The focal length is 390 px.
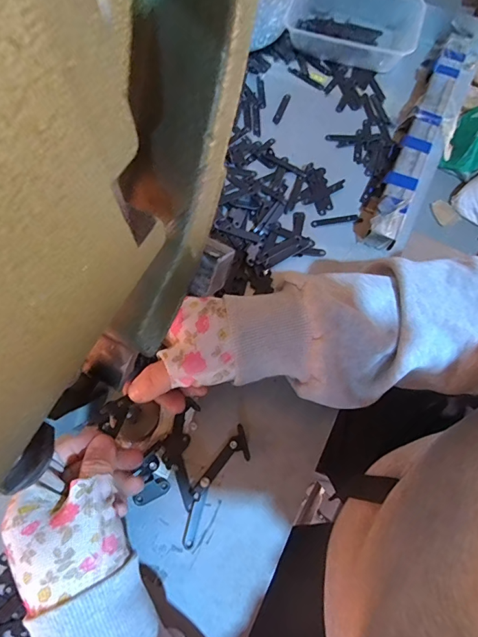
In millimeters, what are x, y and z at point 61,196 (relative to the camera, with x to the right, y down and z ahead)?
(-35, -24, 76)

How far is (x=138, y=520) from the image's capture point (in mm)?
304

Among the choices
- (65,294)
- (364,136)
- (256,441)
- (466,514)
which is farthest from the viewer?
(364,136)

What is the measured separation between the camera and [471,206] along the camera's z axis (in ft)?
4.588

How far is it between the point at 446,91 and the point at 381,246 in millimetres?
229

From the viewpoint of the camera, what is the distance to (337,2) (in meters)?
0.516

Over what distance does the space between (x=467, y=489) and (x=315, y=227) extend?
26.6cm

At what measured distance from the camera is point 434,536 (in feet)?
0.836

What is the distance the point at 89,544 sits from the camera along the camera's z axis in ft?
0.718

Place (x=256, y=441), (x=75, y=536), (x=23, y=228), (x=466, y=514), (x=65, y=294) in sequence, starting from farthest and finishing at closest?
1. (x=256, y=441)
2. (x=466, y=514)
3. (x=75, y=536)
4. (x=65, y=294)
5. (x=23, y=228)

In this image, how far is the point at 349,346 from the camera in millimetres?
272

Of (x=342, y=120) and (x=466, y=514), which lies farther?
(x=342, y=120)

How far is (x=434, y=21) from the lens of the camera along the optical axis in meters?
0.500

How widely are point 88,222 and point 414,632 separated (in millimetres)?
304

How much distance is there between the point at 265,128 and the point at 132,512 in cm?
41.9

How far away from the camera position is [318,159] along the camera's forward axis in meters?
0.437

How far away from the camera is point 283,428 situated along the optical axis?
33.4cm

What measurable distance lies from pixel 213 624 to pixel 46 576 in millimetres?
136

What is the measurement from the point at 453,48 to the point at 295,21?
201mm

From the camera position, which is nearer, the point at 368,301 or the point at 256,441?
the point at 368,301

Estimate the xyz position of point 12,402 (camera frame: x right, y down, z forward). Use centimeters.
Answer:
(-5.4, 2.0, 9.2)

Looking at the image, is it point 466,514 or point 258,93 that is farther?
point 258,93

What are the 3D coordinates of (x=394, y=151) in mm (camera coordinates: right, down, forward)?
(173, -187, 433)
